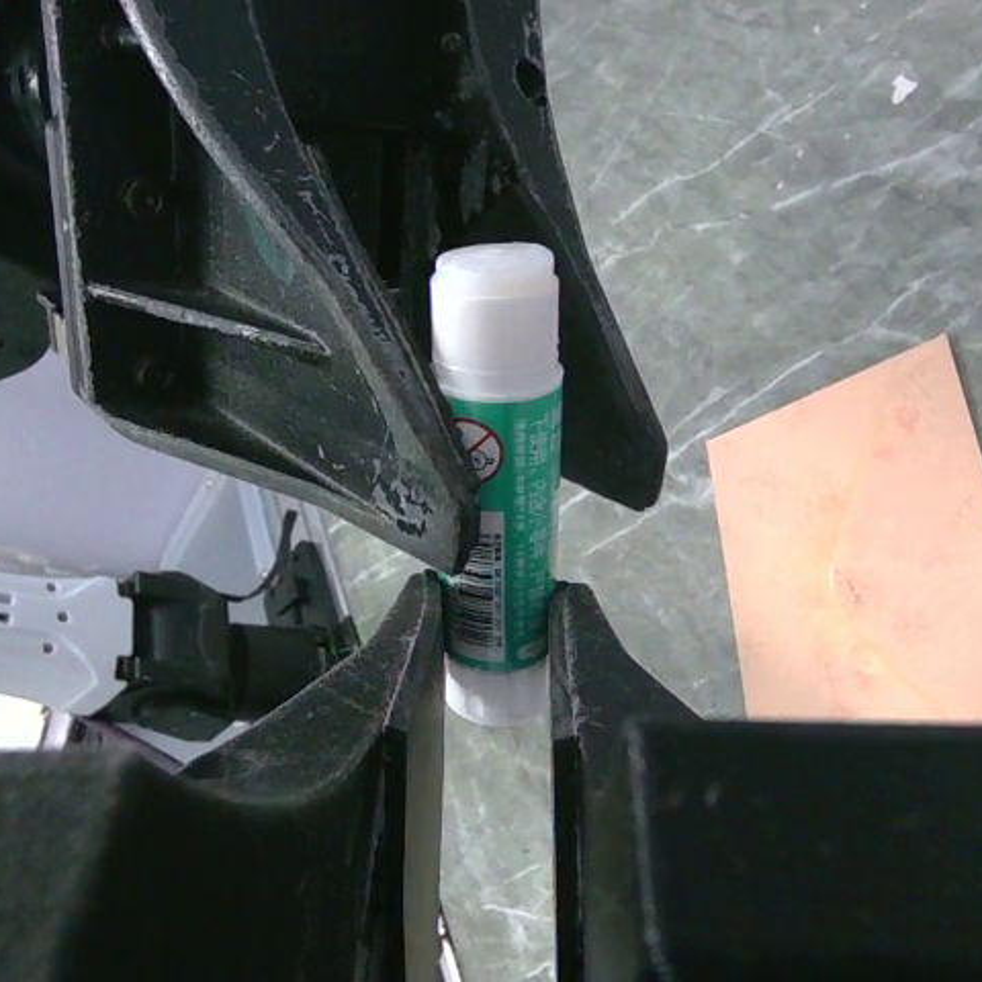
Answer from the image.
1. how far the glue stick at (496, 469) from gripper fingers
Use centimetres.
3.2 cm
